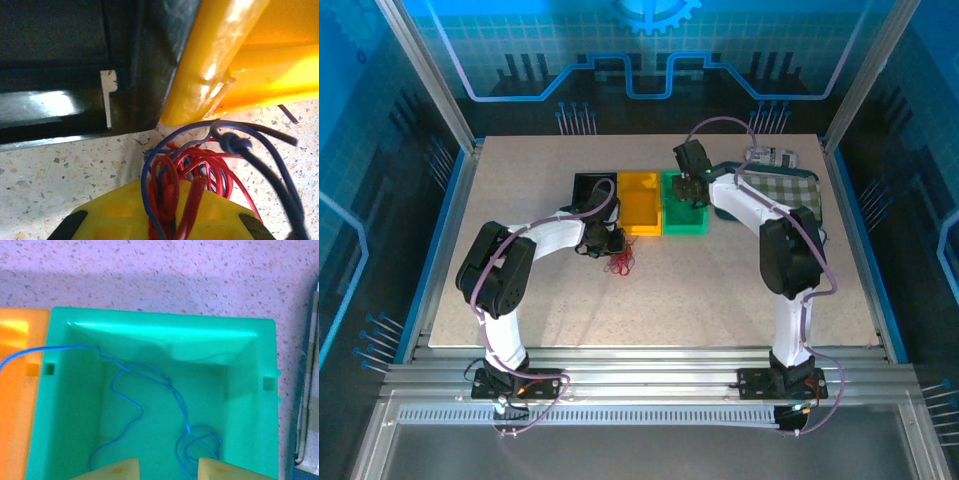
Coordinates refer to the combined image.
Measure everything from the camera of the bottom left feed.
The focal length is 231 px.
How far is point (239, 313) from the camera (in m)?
0.204
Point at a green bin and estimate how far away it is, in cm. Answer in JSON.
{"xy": [152, 319], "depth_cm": 12.0}
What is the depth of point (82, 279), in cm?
21.4
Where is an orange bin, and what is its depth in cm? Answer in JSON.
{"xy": [6, 393], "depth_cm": 19.4}
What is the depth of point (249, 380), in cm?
12.6
